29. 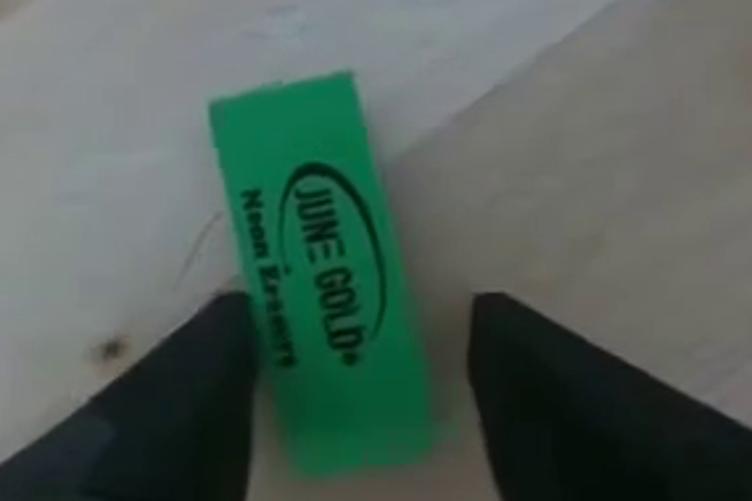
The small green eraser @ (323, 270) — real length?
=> Somewhere around 4.7 centimetres.
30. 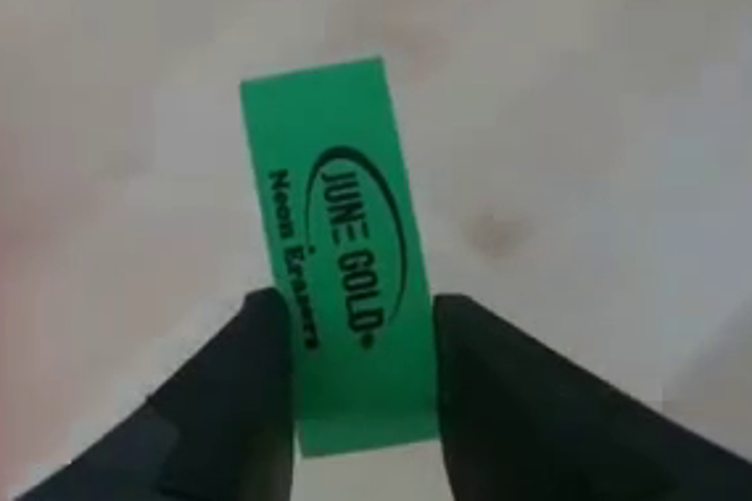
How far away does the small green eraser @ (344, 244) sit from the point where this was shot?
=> About 10.2 centimetres from the camera.
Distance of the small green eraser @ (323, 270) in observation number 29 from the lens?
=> Depth: 10.1 centimetres.
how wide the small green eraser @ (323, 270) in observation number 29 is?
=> It's about 1.8 centimetres across.
